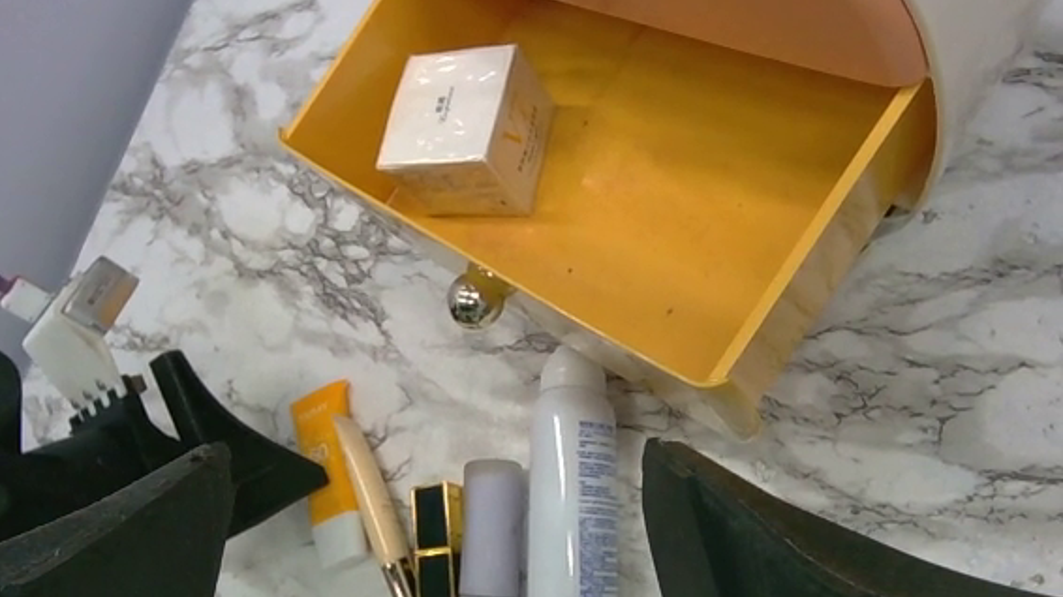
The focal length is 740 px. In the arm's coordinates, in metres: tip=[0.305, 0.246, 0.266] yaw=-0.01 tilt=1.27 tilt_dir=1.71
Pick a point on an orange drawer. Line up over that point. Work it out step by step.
Orange drawer: pixel (688, 229)
Spot straight below the gripper: (692, 567)
Error right in the picture ≈ 0.035 m
Error up in the picture ≈ 0.122 m
Picture right, in the arm's axes = (cos(yaw), sin(yaw)) = (cos(-0.01), sin(-0.01)) = (1.000, -0.010)
Picture up, in the arm's axes = (-sin(yaw), cos(yaw)) = (0.010, 1.000)
Move = error right · picture right + error up · picture up = 0.035 · (1.000, -0.010) + 0.122 · (0.010, 1.000) = (0.036, 0.122) m
Target = tip + move = (0.305, 0.246) + (0.036, 0.122) = (0.341, 0.368) m
Distance to move = √(0.036² + 0.122²) = 0.127 m
Lined up before the move (within 0.02 m)? 0.127 ≥ 0.02, so no
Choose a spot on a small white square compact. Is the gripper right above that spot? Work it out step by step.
Small white square compact: pixel (462, 126)
Spot straight below the gripper: (692, 567)
Error right in the picture ≈ -0.043 m
Error up in the picture ≈ 0.168 m
Picture right, in the arm's axes = (cos(yaw), sin(yaw)) = (cos(-0.01), sin(-0.01)) = (1.000, -0.010)
Picture up, in the arm's axes = (-sin(yaw), cos(yaw)) = (0.010, 1.000)
Move = error right · picture right + error up · picture up = -0.043 · (1.000, -0.010) + 0.168 · (0.010, 1.000) = (-0.041, 0.168) m
Target = tip + move = (0.305, 0.246) + (-0.041, 0.168) = (0.264, 0.414) m
Distance to move = √((-0.041)² + 0.168²) = 0.173 m
Lined up (within 0.02 m)? 0.173 ≥ 0.02, so no
